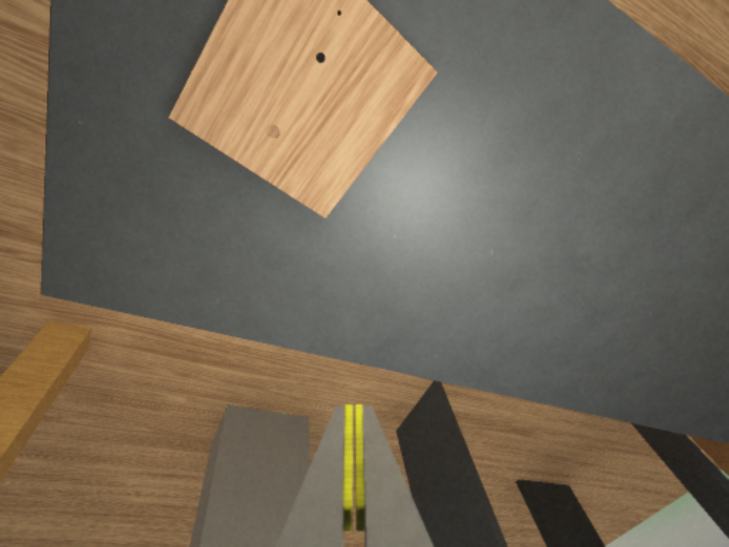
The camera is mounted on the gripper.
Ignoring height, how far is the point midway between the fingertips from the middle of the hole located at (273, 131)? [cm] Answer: 4.6 centimeters
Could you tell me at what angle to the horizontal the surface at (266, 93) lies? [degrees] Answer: 0 deg
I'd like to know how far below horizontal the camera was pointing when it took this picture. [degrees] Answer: 56 deg
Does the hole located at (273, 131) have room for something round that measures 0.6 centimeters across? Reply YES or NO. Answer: YES
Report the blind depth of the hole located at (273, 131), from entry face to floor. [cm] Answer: 0.4 centimeters
